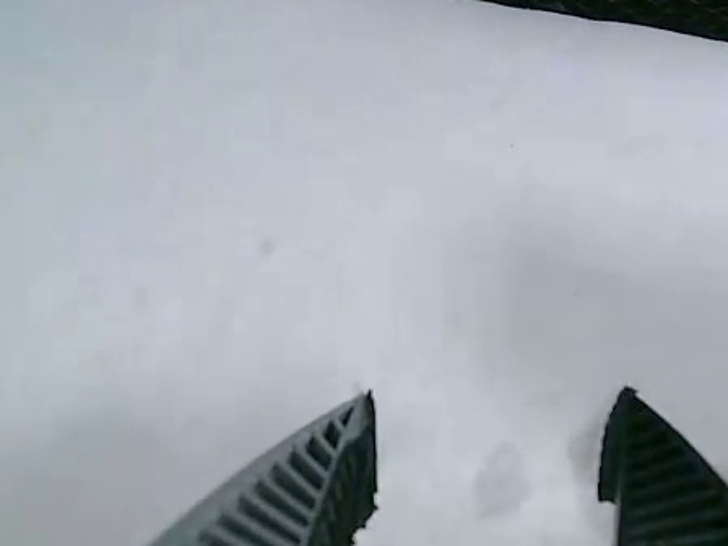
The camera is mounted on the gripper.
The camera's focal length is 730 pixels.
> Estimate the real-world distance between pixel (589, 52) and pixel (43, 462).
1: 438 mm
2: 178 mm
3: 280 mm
3: 280 mm
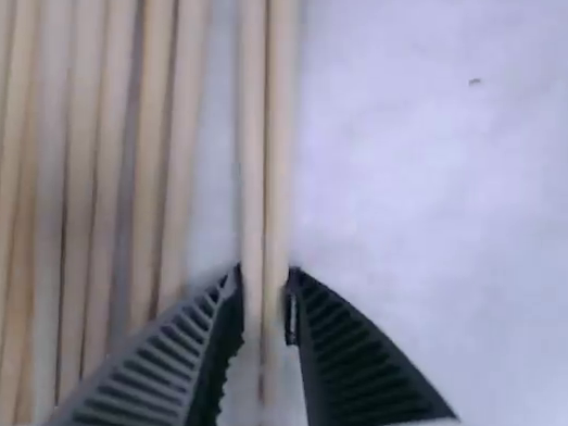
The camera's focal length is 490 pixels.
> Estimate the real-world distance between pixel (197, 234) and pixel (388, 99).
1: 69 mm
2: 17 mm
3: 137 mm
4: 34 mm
1: 69 mm
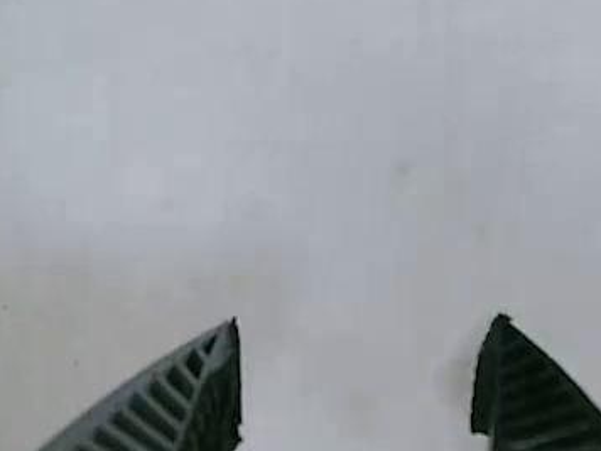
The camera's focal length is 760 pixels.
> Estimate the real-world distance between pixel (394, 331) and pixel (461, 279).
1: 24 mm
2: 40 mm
1: 24 mm
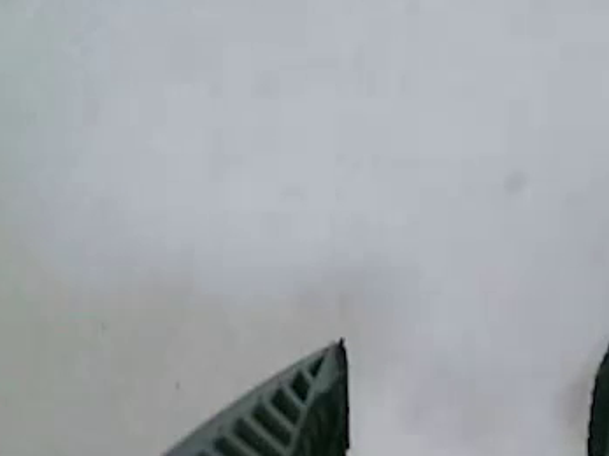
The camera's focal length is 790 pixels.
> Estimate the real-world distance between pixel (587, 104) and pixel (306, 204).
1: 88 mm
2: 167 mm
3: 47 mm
1: 88 mm
